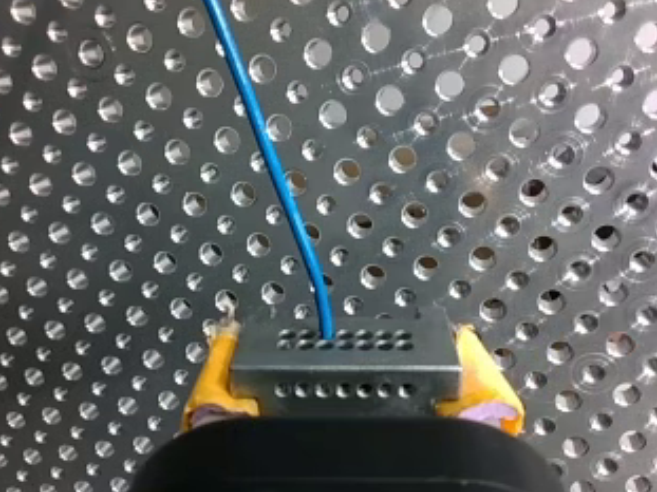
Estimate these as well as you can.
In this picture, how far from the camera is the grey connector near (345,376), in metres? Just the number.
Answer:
0.112
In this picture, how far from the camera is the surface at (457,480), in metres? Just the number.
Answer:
0.078
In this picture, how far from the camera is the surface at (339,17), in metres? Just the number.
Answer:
0.208
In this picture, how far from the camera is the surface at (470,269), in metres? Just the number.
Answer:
0.225
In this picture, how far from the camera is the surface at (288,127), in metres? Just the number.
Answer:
0.223
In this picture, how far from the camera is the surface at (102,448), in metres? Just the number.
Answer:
0.292
